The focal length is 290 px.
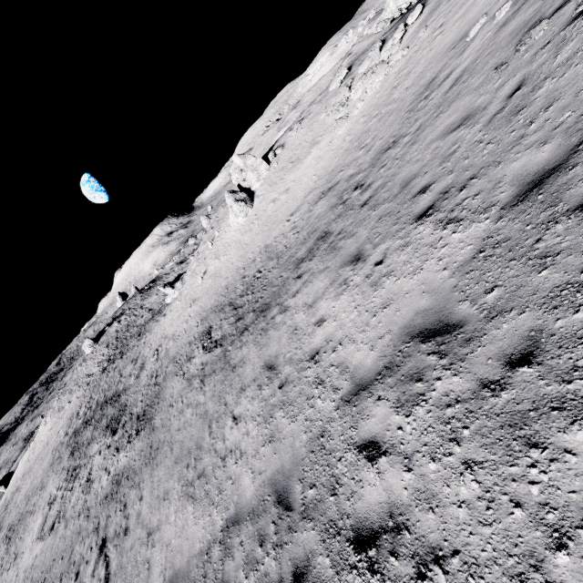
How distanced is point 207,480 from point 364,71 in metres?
24.0

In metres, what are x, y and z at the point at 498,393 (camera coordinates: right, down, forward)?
(2.17, 1.06, 3.05)

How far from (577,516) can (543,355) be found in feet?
4.26

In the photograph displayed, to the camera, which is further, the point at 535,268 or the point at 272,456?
the point at 272,456

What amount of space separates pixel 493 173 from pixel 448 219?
99 centimetres

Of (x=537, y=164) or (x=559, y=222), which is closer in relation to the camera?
(x=559, y=222)

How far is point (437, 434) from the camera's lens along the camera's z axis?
3.44m

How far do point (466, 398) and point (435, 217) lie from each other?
151 inches

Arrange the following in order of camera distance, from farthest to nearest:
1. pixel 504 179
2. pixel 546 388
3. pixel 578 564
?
pixel 504 179 → pixel 546 388 → pixel 578 564

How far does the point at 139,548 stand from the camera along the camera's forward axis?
9.45 metres

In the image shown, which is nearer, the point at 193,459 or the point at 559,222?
the point at 559,222

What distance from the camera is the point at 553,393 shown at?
2.62 m

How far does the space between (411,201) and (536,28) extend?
414 centimetres

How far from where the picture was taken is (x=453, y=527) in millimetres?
2814

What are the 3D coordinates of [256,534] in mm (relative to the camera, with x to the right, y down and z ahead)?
(-666, 4610, 5535)

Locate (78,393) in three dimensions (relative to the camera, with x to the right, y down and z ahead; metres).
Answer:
(-33.59, 16.04, 46.03)

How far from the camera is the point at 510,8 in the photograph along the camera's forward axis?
827cm

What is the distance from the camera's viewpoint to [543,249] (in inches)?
137

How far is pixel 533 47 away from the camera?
6.00m

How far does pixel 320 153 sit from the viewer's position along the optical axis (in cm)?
1984

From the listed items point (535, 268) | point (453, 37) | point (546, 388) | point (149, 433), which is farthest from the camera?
point (149, 433)

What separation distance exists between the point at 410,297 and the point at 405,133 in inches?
312

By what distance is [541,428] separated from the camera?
2.57m
